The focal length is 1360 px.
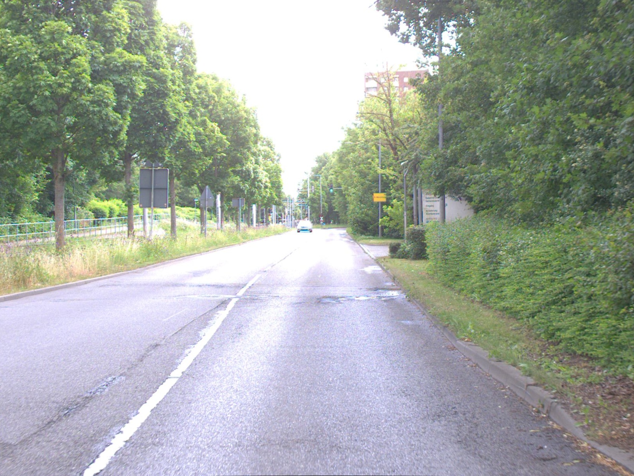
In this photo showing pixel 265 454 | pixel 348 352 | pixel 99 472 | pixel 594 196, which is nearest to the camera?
pixel 99 472

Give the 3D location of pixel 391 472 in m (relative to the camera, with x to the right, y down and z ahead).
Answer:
(0.45, 1.42, 8.27)

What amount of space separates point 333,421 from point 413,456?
1.54 meters

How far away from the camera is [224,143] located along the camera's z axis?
212ft

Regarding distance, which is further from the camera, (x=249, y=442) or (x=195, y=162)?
(x=195, y=162)

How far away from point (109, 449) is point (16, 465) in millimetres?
716

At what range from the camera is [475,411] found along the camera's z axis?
36.4ft

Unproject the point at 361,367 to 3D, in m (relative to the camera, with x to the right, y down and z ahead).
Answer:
(0.47, 1.37, 14.47)

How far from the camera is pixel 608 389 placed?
11.3 meters

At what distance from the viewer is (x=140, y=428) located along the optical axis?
33.0 ft

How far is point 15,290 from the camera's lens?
89.0 ft

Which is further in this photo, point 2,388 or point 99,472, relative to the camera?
point 2,388

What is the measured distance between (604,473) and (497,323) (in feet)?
31.2

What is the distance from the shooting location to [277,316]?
21.6m

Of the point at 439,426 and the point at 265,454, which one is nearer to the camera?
the point at 265,454

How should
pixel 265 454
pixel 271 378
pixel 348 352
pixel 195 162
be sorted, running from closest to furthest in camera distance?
pixel 265 454 → pixel 271 378 → pixel 348 352 → pixel 195 162

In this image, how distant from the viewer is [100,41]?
39391 millimetres

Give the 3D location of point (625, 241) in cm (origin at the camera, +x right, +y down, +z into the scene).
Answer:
(277, 3, 1221)

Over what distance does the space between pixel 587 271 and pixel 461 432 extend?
4115 millimetres

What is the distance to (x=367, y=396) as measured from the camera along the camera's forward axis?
39.2 ft

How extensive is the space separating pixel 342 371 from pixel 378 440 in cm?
438

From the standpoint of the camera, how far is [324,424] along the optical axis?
33.5 ft

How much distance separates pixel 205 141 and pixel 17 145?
2593cm
